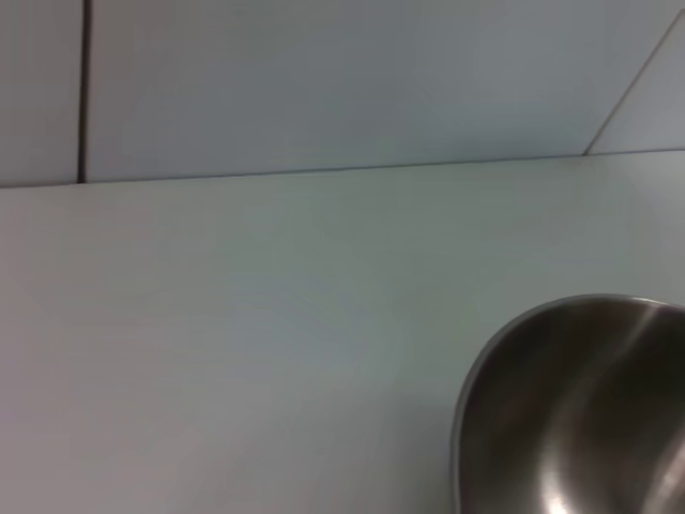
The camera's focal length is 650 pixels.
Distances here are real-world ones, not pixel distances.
Find the distance between the spot at [209, 95] and the spot at [263, 338]. Round it. about 14 centimetres
Can you tell how far the spot at [263, 338] is from the camera? Round it. about 32 centimetres
Who's farther from the camera here, the spot at [501, 86] or the spot at [209, 95]? the spot at [501, 86]
How far off is the spot at [634, 213] from whoever took this picture? Round it. about 50 centimetres
What depth does the camera see the spot at [127, 278] at? Round it. about 32 centimetres
From this vantage point, how far off is the spot at [493, 326]? Round it. about 37 centimetres
Calculate the distance from the spot at [185, 283] to the spot at [127, 278]. Round it. about 3 centimetres
How far away from the viewer does the spot at [185, 283] sit? Round it. about 33 centimetres
